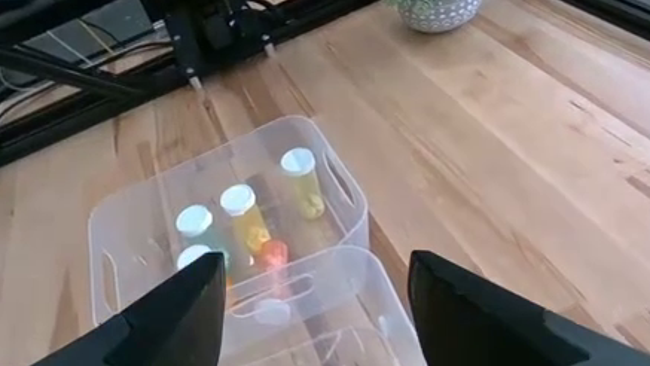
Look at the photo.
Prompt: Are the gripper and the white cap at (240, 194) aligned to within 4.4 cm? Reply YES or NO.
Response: NO.

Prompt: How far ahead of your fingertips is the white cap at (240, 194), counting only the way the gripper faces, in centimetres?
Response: 24.9 cm.

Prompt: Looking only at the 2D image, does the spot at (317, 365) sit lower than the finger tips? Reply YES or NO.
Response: YES.

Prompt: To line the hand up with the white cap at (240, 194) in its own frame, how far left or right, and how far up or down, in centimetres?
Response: Left: 4.0 cm, down: 7.9 cm.

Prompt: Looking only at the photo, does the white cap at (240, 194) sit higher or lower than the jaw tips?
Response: Higher.

